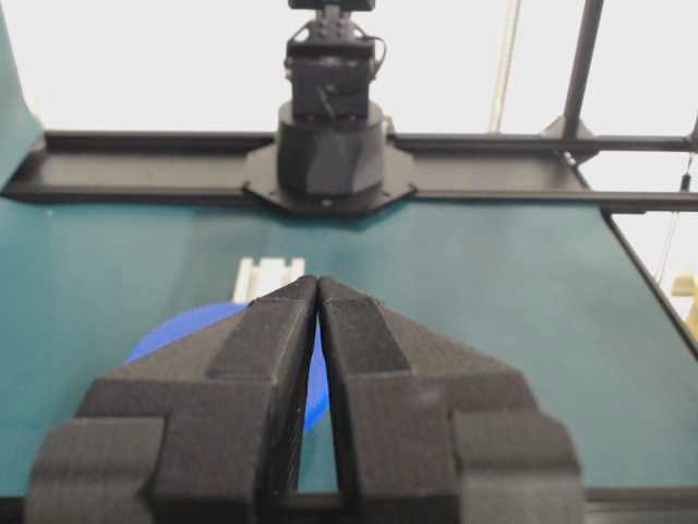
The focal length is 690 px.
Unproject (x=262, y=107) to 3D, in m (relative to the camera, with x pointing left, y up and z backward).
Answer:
(0.123, 0.248, -1.152)

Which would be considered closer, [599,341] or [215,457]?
[215,457]

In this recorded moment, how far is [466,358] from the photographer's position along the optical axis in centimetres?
10.3

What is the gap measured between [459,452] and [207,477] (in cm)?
3.0

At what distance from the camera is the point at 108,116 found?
1143mm

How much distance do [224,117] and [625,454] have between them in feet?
2.80

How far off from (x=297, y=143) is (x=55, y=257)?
29.0 centimetres

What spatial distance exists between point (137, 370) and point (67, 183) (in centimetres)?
85.3

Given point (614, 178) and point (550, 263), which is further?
point (614, 178)

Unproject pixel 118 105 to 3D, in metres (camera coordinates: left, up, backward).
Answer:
(0.357, 0.248, -1.134)

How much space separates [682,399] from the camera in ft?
1.81

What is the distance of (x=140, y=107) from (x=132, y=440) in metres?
1.13

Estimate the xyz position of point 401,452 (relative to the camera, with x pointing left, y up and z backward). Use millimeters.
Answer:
(-8, -25, -88)

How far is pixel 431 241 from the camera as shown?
760 mm

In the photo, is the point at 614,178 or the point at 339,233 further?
the point at 614,178

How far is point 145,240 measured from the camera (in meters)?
0.77

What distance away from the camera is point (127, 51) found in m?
1.09

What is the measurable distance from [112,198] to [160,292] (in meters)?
0.21

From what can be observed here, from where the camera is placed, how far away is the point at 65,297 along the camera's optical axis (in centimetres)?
67.5

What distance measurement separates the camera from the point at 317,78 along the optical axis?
0.74 metres

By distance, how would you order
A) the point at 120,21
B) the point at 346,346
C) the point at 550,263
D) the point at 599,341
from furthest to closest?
the point at 120,21, the point at 550,263, the point at 599,341, the point at 346,346

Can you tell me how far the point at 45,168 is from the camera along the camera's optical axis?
0.92 metres

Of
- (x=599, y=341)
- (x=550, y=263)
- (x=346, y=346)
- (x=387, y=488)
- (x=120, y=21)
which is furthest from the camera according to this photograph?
(x=120, y=21)
